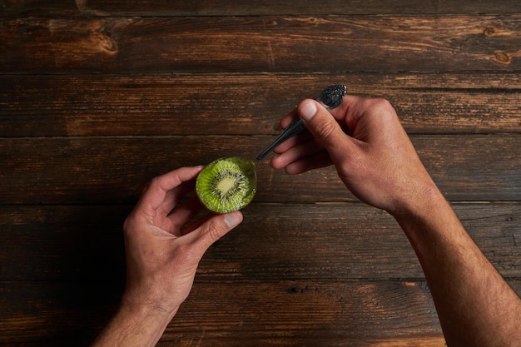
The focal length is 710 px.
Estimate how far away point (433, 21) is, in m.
0.725
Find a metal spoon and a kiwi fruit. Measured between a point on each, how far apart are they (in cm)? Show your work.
Metal spoon: at (297, 124), depth ≈ 60.9 cm
Kiwi fruit: at (226, 184), depth ≈ 61.6 cm
Difference in the image plane ≈ 8.0 cm
Depth difference = 61.6 - 60.9 = 0.7 cm
Total distance = √(difference in the image plane² + depth difference²) = √(8.0² + 0.7²) = 8.0 cm
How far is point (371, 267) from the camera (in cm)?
67.5
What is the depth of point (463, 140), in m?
0.696
